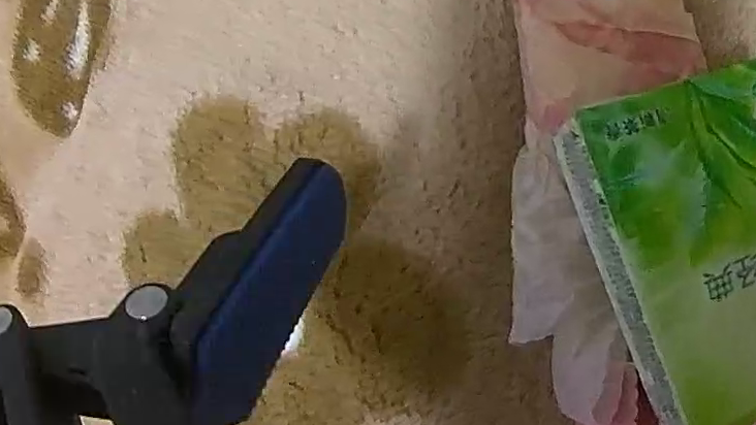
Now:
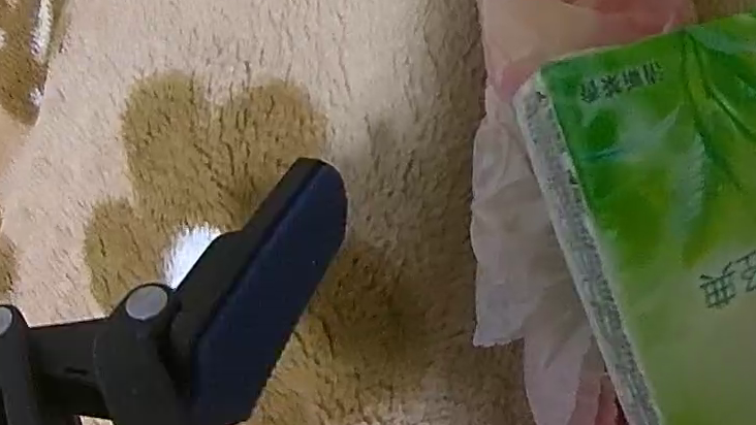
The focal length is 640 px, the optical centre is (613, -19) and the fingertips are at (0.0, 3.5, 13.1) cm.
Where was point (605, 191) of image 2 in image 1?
[628, 208]
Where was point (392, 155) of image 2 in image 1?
[440, 177]
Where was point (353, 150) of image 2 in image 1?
[403, 172]
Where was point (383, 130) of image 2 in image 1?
[432, 156]
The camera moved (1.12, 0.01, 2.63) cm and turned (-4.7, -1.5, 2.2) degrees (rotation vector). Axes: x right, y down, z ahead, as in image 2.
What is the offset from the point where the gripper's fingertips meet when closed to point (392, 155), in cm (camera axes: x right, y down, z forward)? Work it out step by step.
Same point in image 1: (440, 177)
Lens distortion: large, but it mostly cancels out here
With the camera's turn undone = (440, 177) rotated by (4.7, 1.5, -2.2) degrees = (468, 126)
Shift in x = 468 - 392 = 76 px
Pixels from centre = 468 - 613 = -145 px
Depth = (focal length · move right - pixels from centre · move ahead) / shift = (640 · 1.12 - (-145) · 2.63) / 76 = (716.8 - (-381.35)) / 76 = 1098.15 / 76 = 14.4 cm
Right of the camera ≈ -5.4 cm
Down from the camera ≈ 4.2 cm
Offset = (right, down, depth) - fingertips = (-5.4, 4.2, 14.4) - (0.0, 3.5, 13.1) = (-5.4, 0.7, 1.3) cm
Between the fingers? no
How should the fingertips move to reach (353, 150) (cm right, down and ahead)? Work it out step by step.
Same point in image 1: (403, 172)
Lens distortion: too large to triangulate
Estimated depth ≈ 14.1 cm
Right of the camera ≈ -6.2 cm
Down from the camera ≈ 4.1 cm
Offset = (right, down, depth) - fingertips = (-6.2, 4.1, 14.1) - (0.0, 3.5, 13.1) = (-6.2, 0.6, 1.0) cm
Between the fingers? no
